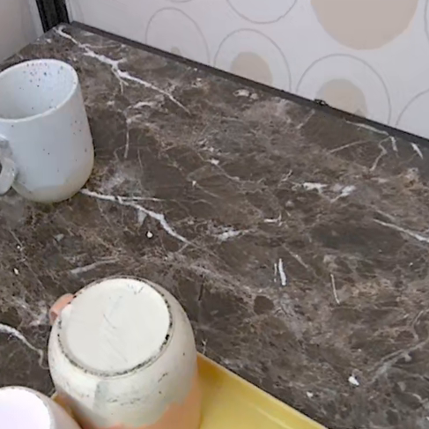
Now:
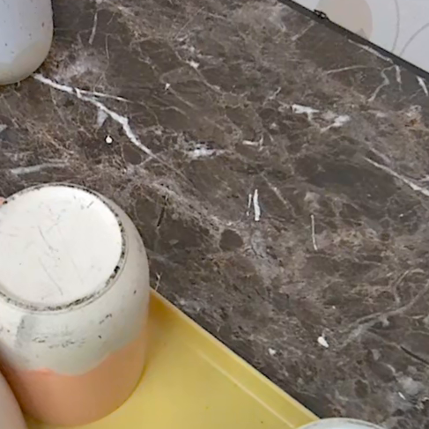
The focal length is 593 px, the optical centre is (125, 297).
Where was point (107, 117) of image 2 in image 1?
[146, 216]
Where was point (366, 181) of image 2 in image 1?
[376, 238]
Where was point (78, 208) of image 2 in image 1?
[131, 293]
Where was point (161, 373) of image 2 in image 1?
[216, 424]
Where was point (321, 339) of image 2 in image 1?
[351, 379]
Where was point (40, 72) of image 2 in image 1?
[87, 187]
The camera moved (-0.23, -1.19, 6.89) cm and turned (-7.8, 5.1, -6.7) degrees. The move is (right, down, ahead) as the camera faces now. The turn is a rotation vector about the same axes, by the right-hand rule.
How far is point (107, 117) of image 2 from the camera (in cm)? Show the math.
Match in image 1: (146, 216)
Lens distortion: small, but non-square pixels can throw off triangulation
Estimated depth ≈ 45.2 cm
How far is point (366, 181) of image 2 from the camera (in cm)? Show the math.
Match in image 1: (376, 238)
Lens distortion: small, but non-square pixels can throw off triangulation
Estimated depth ≈ 41.4 cm
